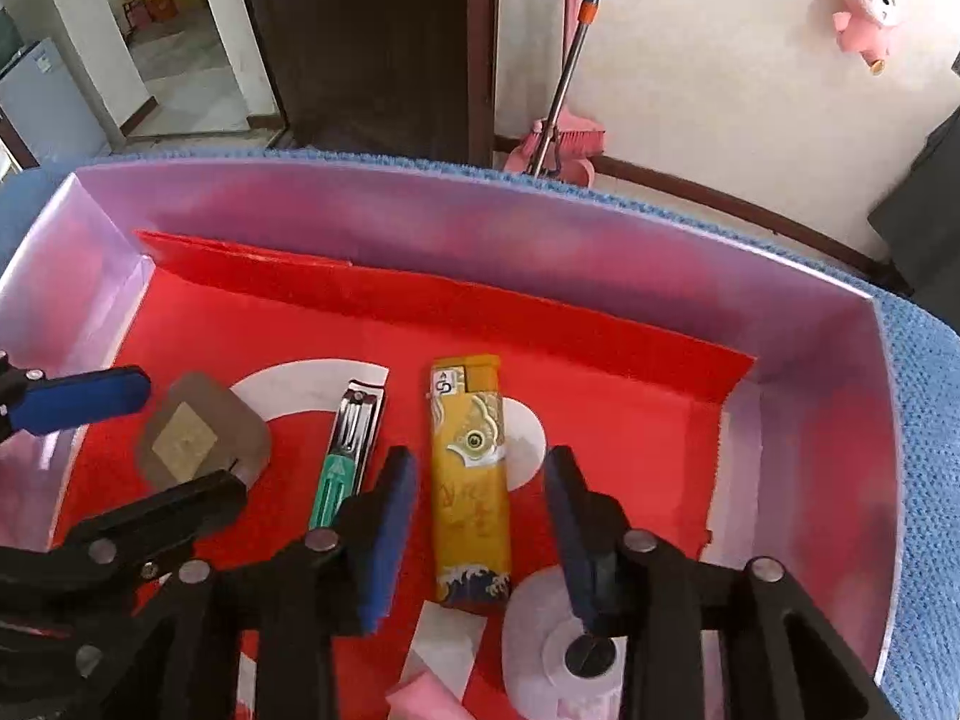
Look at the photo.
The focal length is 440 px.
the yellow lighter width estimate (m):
0.023
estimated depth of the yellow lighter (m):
0.128
